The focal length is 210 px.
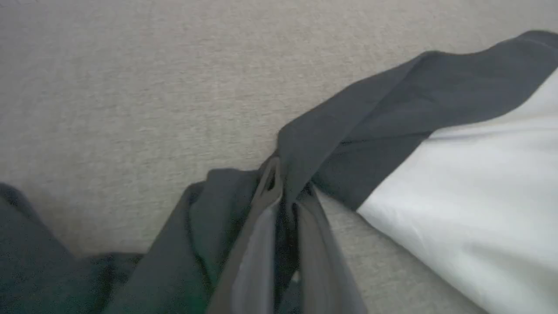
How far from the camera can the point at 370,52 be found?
15.8 cm

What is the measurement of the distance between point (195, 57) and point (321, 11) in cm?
11.1

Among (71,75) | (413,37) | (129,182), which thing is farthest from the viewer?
(413,37)

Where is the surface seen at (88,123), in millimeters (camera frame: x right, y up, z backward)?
(-110, 15, -122)

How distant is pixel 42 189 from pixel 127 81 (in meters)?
0.075

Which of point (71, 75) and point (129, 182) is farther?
point (71, 75)

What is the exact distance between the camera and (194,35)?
0.157m

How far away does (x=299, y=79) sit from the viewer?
0.143 meters

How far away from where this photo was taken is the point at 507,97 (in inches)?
5.93

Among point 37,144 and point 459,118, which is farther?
point 459,118

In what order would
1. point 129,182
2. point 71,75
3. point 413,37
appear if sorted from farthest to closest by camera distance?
point 413,37 > point 71,75 > point 129,182

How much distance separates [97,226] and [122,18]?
15.9 cm

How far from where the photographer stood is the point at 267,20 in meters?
0.169

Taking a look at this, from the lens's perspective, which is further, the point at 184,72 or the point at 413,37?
the point at 413,37

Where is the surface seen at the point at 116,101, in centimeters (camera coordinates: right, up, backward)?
(-9.8, 2.9, -12.9)

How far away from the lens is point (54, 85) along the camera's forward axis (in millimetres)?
134

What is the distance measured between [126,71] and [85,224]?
9.6 centimetres

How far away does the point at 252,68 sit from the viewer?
0.474ft

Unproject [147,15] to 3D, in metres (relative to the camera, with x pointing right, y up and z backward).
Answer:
(-0.103, 0.106, -0.167)

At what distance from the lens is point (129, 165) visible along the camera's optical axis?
0.368 ft

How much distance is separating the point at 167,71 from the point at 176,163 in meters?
0.067

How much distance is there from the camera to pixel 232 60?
0.147 metres

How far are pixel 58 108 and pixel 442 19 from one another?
304mm
